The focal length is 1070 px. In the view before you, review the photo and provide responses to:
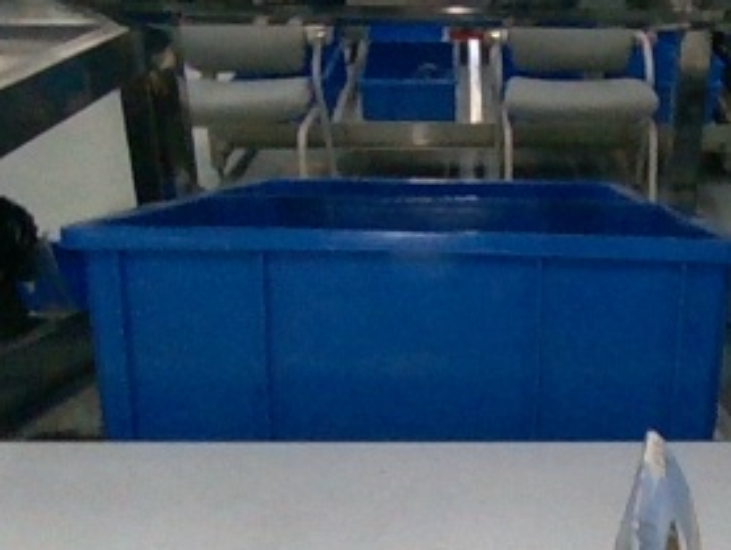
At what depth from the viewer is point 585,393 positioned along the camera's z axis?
0.74m

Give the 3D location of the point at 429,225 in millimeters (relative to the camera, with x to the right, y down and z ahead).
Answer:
(64, -47, 1032)

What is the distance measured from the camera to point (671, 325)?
72.2 cm

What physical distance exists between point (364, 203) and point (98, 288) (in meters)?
0.36

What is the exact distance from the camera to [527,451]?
66.4 centimetres

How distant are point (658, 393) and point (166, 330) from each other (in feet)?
1.14

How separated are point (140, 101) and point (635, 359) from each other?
33.20 inches

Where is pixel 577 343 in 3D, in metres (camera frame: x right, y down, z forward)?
(0.148, 0.047, 0.732)

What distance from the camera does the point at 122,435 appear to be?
2.559 ft

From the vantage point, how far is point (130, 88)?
1.39 m

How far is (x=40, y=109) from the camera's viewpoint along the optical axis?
111.7cm

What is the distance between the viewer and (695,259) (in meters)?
0.71

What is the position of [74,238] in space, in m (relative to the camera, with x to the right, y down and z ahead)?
(-0.189, -0.022, 0.751)

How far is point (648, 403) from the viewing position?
2.414ft

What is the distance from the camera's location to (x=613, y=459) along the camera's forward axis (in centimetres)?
64.8

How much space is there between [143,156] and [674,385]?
0.88m

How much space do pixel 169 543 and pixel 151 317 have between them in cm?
21.1
